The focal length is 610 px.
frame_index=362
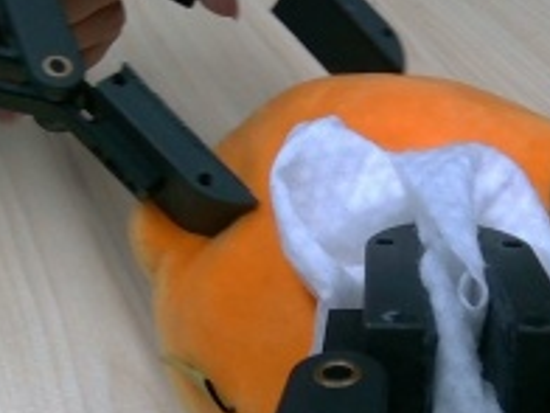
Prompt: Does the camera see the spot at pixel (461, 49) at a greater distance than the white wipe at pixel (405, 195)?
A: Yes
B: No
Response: A

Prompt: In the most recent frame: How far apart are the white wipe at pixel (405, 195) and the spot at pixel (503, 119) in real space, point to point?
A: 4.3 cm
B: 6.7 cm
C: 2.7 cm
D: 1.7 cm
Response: A

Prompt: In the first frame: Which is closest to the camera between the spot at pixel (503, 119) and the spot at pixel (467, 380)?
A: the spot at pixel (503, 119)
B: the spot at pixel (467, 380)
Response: B

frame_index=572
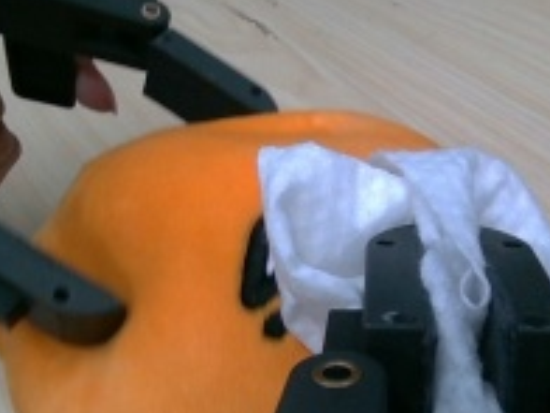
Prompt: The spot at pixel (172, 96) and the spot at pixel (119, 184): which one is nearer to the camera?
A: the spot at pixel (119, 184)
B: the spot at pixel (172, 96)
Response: A

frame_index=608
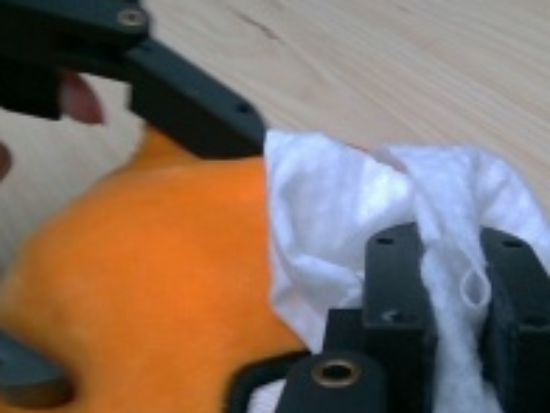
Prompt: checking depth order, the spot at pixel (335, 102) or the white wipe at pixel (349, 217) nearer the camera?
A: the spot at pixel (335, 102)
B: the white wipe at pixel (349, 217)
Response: B

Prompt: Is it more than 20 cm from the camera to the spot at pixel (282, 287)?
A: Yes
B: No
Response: B

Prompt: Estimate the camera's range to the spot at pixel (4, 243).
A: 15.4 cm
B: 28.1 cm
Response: B

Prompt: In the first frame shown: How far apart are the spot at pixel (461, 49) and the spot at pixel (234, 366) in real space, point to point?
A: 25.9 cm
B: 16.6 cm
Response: A

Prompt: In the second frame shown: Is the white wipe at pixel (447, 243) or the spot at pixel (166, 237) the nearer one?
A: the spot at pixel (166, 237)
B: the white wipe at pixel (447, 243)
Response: B

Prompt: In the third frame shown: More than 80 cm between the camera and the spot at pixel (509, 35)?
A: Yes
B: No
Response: B

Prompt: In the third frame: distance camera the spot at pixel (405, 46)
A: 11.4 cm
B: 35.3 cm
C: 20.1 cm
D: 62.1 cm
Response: B

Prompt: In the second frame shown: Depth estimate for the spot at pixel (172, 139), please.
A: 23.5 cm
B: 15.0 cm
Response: B

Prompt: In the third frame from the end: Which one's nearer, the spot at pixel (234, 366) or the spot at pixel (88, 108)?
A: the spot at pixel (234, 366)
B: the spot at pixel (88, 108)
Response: A

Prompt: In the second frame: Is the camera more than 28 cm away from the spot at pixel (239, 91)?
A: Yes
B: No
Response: B

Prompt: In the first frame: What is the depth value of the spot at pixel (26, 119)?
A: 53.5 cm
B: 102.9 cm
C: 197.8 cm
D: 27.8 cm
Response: D

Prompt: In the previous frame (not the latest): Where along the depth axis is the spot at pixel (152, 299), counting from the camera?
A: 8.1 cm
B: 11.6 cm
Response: B

